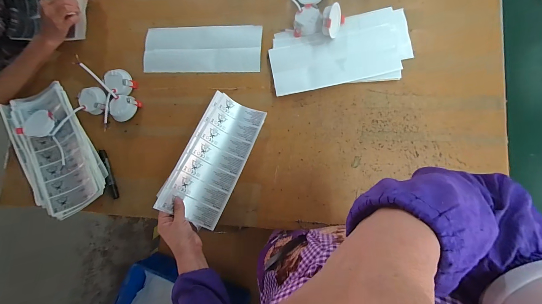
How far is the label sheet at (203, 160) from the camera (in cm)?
53.1
